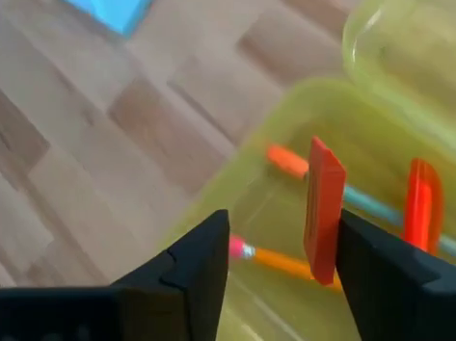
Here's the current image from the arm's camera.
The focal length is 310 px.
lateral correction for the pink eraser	Left
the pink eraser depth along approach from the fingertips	5.2 centimeters
